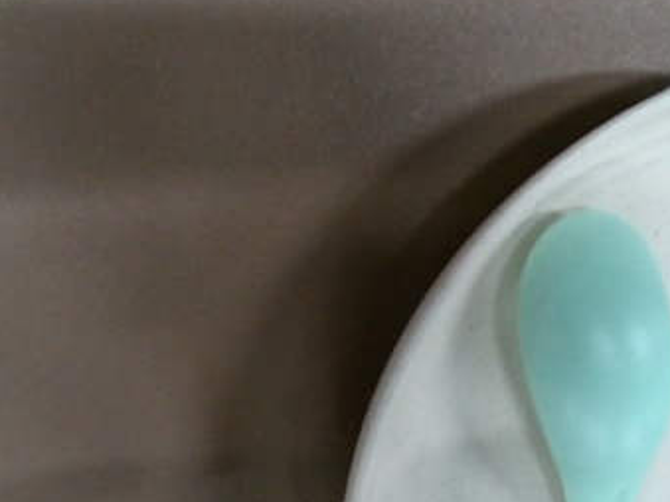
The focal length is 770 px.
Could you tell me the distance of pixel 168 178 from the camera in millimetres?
147

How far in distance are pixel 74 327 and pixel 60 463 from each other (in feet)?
0.09

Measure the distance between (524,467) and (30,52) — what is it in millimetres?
132

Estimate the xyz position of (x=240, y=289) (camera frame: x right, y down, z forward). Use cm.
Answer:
(-1.9, 0.8, 15.5)

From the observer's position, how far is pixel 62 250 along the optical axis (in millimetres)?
143

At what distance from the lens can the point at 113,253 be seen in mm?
146

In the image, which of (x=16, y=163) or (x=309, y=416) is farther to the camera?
(x=309, y=416)

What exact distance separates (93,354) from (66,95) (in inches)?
1.90

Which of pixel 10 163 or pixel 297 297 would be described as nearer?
pixel 10 163

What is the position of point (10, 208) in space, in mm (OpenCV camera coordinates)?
(-58, -7, 140)

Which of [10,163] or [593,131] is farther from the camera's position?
[593,131]

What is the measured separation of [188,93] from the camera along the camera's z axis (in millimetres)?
145

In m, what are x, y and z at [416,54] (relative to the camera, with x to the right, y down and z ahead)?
(0.016, -0.038, 0.155)

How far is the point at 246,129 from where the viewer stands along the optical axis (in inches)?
5.87

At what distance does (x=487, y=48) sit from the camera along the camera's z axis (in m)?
0.16

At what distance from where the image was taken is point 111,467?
0.506ft

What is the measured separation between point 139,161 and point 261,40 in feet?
0.10

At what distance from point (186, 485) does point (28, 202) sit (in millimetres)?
66

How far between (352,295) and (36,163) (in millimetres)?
66

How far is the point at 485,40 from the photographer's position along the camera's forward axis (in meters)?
0.16

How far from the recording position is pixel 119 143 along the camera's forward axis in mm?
143
